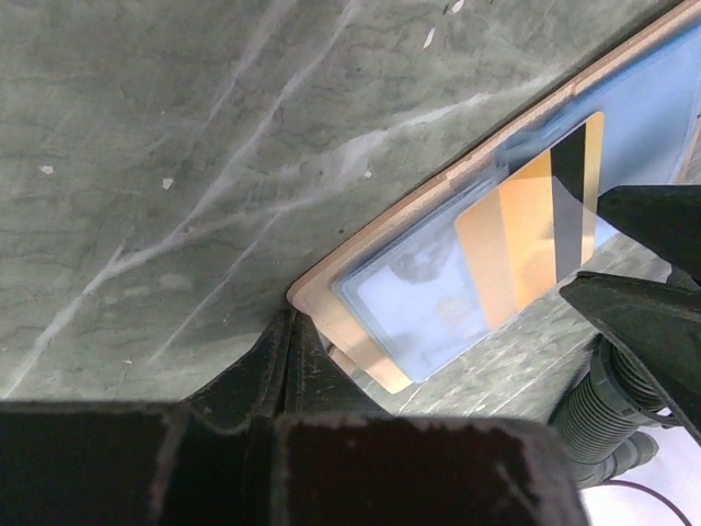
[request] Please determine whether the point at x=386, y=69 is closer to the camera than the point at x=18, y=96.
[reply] no
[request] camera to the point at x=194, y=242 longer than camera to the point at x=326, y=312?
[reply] no
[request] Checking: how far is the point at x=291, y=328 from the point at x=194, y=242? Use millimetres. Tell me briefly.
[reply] The point at x=291, y=328 and the point at x=194, y=242 sit about 34 mm from each other.
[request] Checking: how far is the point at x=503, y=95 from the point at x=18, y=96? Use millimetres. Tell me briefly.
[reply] The distance of the point at x=503, y=95 from the point at x=18, y=96 is about 116 mm.
